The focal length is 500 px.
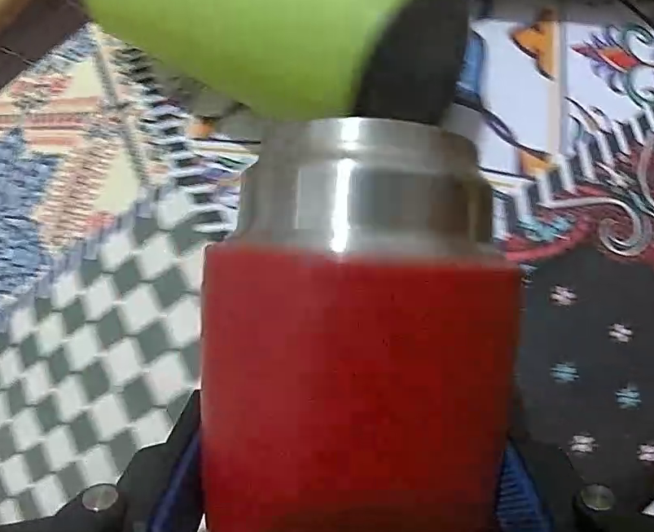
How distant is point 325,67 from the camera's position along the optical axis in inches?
4.95

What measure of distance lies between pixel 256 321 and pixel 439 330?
29 millimetres

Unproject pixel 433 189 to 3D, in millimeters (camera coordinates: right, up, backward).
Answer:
(17, 13, -81)

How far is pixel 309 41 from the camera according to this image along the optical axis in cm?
12.7

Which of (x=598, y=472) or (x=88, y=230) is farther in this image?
(x=88, y=230)

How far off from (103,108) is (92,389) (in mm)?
135

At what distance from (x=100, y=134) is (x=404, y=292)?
198 mm

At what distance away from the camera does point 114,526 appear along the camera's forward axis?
0.232 ft

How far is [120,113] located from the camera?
8.57 inches

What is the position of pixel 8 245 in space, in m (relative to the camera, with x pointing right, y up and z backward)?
(-0.156, 0.010, -0.210)

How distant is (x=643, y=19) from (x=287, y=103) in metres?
0.172

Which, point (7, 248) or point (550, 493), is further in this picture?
point (7, 248)

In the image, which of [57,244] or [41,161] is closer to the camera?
[57,244]

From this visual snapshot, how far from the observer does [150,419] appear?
16.3cm

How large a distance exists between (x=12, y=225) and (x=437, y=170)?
219 millimetres

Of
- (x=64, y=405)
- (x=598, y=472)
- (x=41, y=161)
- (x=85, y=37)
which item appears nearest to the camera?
(x=598, y=472)

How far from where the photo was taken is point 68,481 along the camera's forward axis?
0.162 m

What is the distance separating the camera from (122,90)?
0.224 metres

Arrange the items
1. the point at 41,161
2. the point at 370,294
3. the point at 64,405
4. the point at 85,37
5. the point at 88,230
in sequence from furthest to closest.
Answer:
the point at 85,37, the point at 41,161, the point at 88,230, the point at 64,405, the point at 370,294

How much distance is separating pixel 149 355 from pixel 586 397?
0.483ft

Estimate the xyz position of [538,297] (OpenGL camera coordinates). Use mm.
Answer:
(66, -10, -146)

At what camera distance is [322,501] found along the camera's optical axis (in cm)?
7.5

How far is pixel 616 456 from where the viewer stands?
124mm
